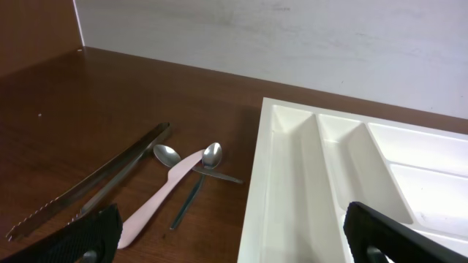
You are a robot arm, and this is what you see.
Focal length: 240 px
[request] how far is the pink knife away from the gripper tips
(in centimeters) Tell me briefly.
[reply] Approximately 19.8 centimeters.
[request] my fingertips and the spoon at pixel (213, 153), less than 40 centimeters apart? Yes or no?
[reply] Yes.
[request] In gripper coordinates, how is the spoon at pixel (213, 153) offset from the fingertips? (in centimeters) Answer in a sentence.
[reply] You'd move 2.9 centimeters left, 9.9 centimeters down and 21.2 centimeters forward.
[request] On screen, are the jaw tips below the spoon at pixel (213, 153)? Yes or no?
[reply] Yes.
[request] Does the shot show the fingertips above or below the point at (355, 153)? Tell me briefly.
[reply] In the shot, the fingertips are below the point at (355, 153).
